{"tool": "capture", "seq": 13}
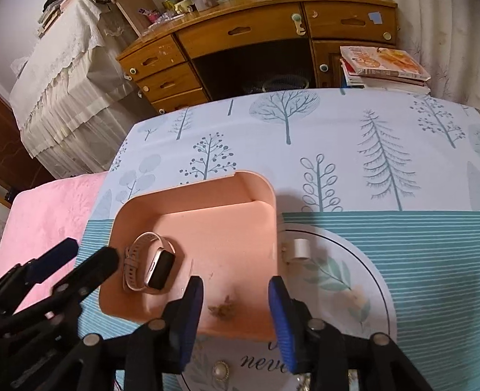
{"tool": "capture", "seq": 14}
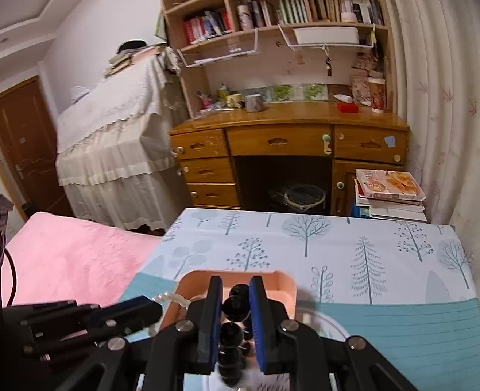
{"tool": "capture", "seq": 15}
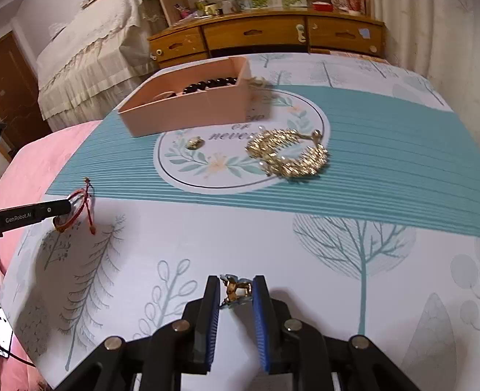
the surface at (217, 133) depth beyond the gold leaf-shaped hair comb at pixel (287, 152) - 4.2 cm
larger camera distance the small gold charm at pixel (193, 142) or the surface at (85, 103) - The surface at (85, 103)
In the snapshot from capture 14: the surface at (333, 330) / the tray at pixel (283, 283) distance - 10.1 cm
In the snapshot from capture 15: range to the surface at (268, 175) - 19.1 cm
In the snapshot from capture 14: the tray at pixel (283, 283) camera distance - 29.8 cm
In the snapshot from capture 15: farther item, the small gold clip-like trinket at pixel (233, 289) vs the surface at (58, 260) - The surface at (58, 260)
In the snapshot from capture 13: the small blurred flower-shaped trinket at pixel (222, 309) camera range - 17.7 cm
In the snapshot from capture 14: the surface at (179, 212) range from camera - 142.4 cm
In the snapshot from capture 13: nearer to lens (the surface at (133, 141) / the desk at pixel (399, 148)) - The desk at pixel (399, 148)
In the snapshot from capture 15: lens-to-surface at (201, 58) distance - 101.9 cm
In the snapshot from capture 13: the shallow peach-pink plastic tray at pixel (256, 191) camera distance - 20.4 cm
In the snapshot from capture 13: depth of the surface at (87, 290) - 9.7 cm
